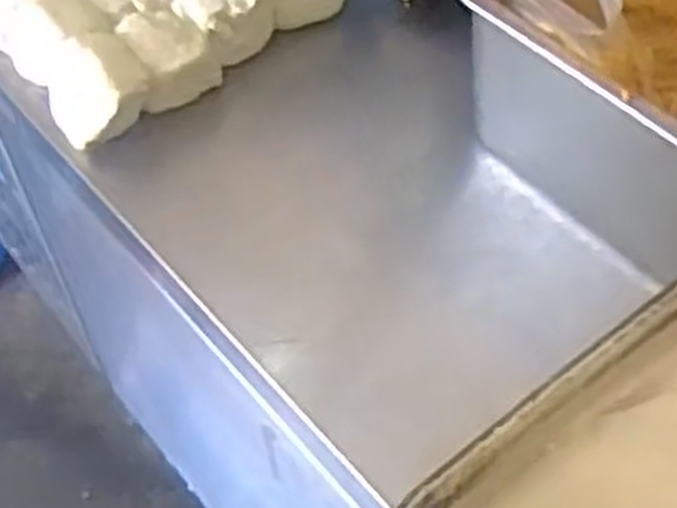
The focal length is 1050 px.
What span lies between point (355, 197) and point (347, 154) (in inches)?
1.55

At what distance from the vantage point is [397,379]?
660mm

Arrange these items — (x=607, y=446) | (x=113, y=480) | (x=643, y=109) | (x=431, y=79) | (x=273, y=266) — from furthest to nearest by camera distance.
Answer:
(x=113, y=480) → (x=431, y=79) → (x=273, y=266) → (x=643, y=109) → (x=607, y=446)

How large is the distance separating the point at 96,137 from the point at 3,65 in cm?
13.6

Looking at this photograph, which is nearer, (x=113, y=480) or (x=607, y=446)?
(x=607, y=446)

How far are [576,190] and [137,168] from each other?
312 millimetres

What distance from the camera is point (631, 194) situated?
2.302 feet

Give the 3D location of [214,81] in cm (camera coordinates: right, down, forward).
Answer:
(-9.1, -12.6, 76.6)

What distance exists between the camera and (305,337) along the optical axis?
2.173ft

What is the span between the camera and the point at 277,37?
81.0 cm

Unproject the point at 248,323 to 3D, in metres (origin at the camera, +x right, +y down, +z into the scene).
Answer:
(-0.058, 0.044, 0.674)

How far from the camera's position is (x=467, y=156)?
746mm

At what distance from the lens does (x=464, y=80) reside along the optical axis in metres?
0.79

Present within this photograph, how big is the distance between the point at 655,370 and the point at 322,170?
1.223 ft

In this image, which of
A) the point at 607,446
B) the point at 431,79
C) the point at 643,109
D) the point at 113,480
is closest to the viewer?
the point at 607,446

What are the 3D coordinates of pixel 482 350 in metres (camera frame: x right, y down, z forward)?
(0.088, 0.059, 0.651)

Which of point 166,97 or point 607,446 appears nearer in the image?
point 607,446

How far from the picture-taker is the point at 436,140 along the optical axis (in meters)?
0.76

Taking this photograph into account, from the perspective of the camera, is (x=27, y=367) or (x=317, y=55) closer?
(x=317, y=55)

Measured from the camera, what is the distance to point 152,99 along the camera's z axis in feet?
2.44

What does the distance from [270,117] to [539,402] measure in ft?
1.47

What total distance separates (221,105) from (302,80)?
0.07 meters

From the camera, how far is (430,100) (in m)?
0.79
